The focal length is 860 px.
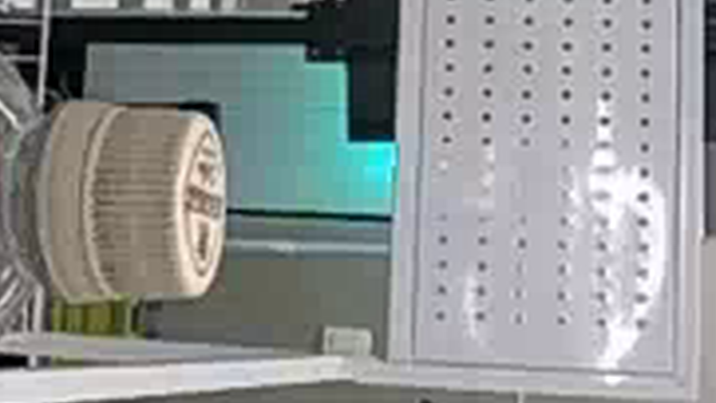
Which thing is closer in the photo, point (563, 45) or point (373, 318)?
point (563, 45)

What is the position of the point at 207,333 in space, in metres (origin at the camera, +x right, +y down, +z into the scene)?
(-0.388, 0.339, 2.176)

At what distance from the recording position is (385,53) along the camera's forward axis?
150.6 cm

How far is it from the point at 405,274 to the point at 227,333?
5.529 ft

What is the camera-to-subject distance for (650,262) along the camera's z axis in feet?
1.831

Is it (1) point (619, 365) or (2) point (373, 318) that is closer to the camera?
(1) point (619, 365)

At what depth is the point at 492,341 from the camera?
553 millimetres

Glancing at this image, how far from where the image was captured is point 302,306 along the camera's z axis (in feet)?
7.136

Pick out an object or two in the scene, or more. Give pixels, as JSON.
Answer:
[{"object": "cream cap", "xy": [128, 199]}]

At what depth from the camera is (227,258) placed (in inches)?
86.41

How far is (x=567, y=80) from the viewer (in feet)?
1.856

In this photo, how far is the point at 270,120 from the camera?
2277mm

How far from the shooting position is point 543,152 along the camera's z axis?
562 millimetres

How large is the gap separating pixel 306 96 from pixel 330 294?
52.7 centimetres

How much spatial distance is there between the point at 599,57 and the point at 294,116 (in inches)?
68.57

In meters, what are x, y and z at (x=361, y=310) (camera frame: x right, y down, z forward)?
(0.004, 0.272, 2.166)

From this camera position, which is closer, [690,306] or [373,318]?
[690,306]

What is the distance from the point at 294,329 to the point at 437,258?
5.422ft
